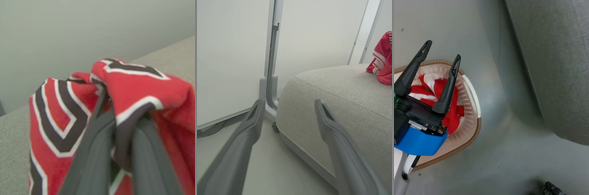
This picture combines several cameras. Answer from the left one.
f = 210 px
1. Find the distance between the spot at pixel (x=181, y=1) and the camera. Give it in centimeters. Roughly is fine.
79cm, roughly.
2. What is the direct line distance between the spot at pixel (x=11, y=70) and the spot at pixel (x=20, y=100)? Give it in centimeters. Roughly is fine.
It comes to 10cm.
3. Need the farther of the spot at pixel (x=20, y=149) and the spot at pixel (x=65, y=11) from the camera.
The spot at pixel (x=65, y=11).
